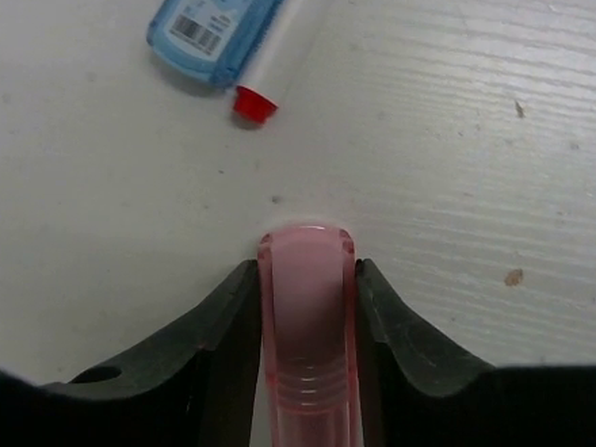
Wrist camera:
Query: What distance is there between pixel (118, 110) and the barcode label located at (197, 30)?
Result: 0.036m.
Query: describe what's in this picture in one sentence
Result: a dark two-fingered gripper is around a long pink object on a pale, spotted surface, with a blue item and a white tube-like item with a red end near the top.
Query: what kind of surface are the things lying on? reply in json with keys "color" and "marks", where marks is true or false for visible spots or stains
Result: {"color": "white", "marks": true}
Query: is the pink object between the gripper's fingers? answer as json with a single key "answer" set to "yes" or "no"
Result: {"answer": "yes"}
